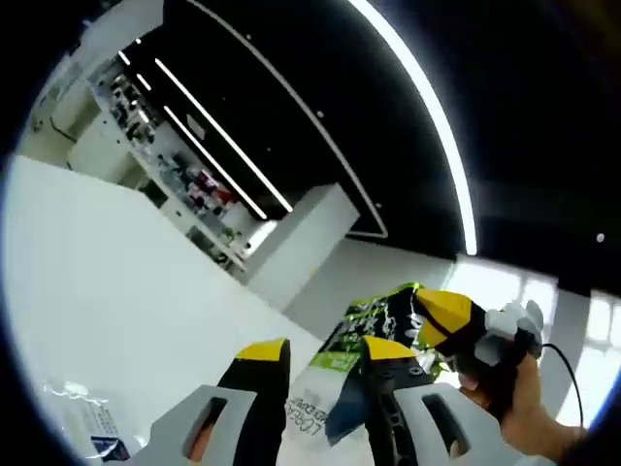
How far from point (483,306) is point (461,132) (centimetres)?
196.8 centimetres
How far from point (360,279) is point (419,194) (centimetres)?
165.7 centimetres
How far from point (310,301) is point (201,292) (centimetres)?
336.4 centimetres
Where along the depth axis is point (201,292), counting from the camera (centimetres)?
36.5 centimetres
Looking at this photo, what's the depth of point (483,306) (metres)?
1.835 metres
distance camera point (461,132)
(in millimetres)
1372 millimetres
